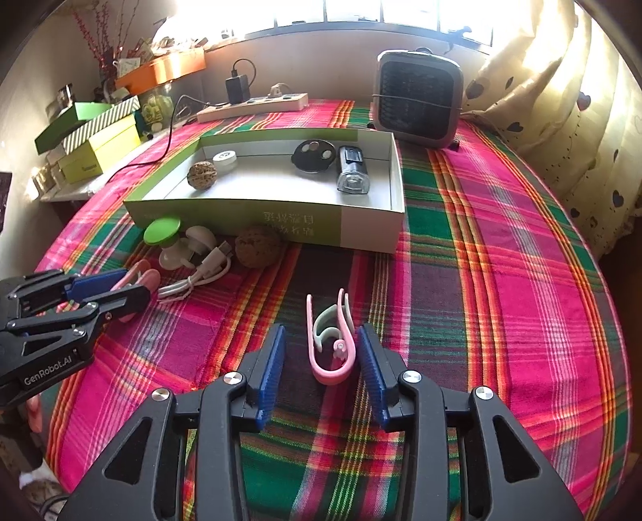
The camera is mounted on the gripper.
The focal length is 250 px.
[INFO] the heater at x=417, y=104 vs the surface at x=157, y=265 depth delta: 3 inches
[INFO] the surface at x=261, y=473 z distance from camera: 3 inches
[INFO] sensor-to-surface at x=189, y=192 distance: 9 inches
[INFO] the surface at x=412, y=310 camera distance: 5 inches
